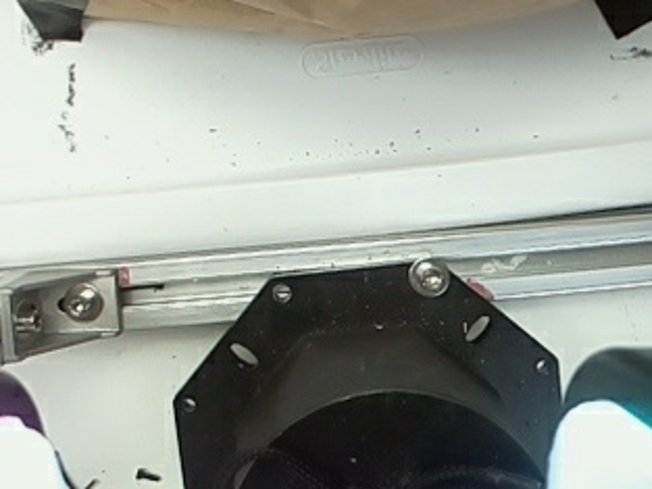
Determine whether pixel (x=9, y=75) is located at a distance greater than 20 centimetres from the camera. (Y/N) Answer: Y.
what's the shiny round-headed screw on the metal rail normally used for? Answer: fastening parts together
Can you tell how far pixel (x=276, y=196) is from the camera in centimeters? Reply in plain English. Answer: From the viewpoint of this photo, pixel (x=276, y=196) is 28.2 centimetres away.
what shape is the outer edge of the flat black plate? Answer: angular, like part of an octagon
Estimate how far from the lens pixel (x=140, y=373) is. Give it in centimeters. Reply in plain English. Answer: From the viewpoint of this photo, pixel (x=140, y=373) is 29.8 centimetres away.
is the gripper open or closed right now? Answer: it looks open, with the two fingers spread apart at the bottom corners.
